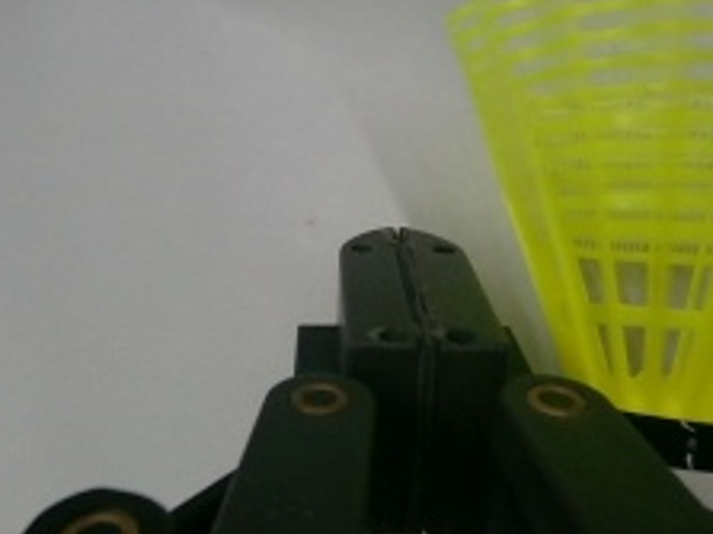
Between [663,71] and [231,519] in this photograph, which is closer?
[231,519]

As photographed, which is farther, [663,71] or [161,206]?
[161,206]

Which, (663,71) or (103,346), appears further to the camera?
(103,346)

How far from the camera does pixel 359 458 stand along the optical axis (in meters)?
0.061

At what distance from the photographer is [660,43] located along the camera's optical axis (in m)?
0.110

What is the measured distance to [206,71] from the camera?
0.508 ft

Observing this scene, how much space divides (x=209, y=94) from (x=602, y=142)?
0.088 metres

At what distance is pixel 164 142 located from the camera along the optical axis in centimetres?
15.0

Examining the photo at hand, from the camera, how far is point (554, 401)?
73mm

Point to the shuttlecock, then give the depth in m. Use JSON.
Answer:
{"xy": [685, 171], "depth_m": 0.097}

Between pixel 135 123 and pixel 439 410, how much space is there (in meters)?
0.109

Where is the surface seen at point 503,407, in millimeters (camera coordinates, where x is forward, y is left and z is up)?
(71, -14, -14)

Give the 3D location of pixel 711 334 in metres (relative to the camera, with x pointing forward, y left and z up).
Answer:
(0.093, -0.046, -0.009)

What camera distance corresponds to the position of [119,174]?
149mm

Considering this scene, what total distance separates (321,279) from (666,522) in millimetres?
86

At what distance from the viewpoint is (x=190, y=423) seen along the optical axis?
128 mm

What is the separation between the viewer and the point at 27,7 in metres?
0.171
